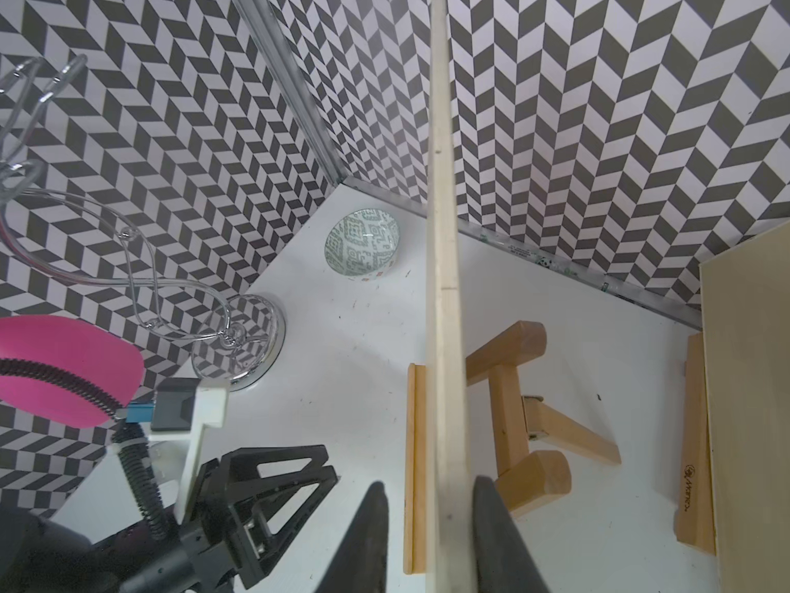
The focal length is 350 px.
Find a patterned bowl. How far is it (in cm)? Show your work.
Pixel: (361, 243)
Endpoints: (326, 238), (397, 248)
Size in pixels = √((397 - 326)² + (248 - 238)²) = 72 px
Real size ≈ 12.3 cm
Depth = focal length × real size / size in pixels = 350 × 12.3 / 72 = 59.8 cm
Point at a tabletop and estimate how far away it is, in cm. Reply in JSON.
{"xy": [350, 397], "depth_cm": 46.9}
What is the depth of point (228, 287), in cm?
63.9
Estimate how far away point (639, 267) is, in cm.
42.9
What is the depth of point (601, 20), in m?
0.278
